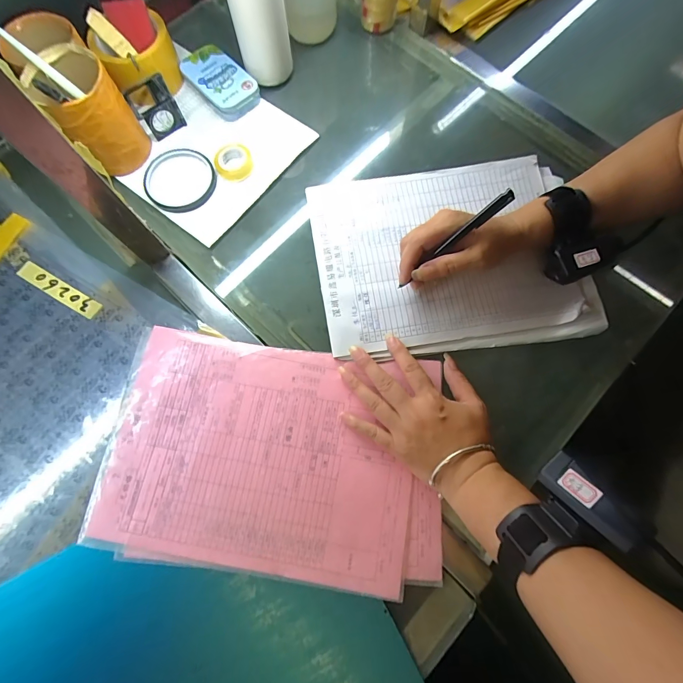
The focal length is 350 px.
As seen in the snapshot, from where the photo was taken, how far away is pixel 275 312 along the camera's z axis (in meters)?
0.409

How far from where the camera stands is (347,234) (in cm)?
41.7

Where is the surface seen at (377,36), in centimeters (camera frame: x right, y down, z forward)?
(5.3, -45.0, 52.2)

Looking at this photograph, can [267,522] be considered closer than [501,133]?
Yes

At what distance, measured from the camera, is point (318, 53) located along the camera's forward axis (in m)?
0.513

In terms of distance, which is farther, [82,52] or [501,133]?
[501,133]

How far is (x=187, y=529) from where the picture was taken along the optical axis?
333 mm

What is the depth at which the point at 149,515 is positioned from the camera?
13.20 inches

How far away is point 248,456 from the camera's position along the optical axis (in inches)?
13.86

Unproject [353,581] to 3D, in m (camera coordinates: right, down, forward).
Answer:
(0.011, 0.221, 0.326)

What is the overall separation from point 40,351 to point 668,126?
0.681 metres

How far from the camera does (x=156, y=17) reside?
44.2cm

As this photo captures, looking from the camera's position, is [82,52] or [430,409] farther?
[82,52]

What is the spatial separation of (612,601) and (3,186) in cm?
69.5

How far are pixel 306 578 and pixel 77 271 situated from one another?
411 mm

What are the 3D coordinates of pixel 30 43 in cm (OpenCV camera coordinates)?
(-35.8, -34.2, 40.5)

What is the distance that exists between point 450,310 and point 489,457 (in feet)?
0.524

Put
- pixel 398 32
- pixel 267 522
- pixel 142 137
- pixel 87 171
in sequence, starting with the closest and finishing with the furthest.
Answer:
pixel 87 171 < pixel 267 522 < pixel 142 137 < pixel 398 32

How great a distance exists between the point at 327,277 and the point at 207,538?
291 millimetres

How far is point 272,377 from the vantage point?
14.72 inches

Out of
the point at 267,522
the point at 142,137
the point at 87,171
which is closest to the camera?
the point at 87,171

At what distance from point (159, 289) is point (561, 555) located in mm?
444

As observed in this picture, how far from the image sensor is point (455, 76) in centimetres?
49.9
